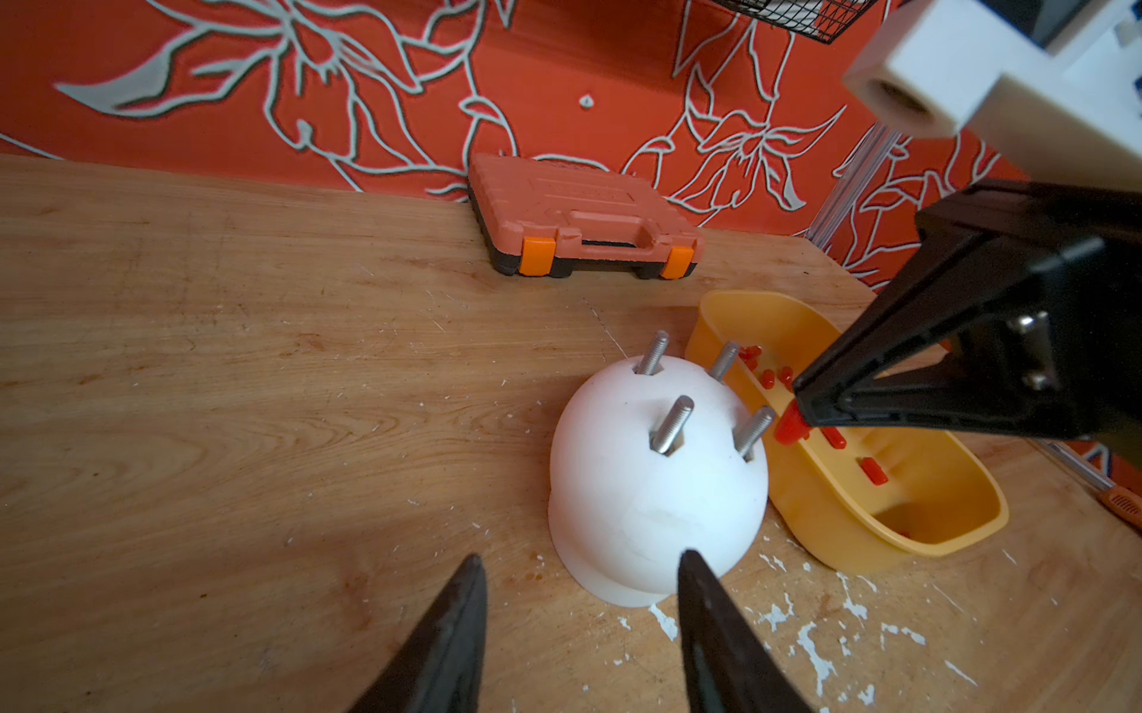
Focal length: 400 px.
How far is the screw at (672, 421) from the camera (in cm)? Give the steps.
Real size ≈ 2.7 cm
Edges: (654, 451), (689, 397)
Apparent size = √((689 - 654)² + (451 - 397)²) = 64 px
Distance = focal length · real size / apparent size = 400 · 2.7 / 64 = 16.9 cm
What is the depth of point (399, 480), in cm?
24.4
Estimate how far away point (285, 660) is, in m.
0.175
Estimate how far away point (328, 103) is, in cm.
43.3
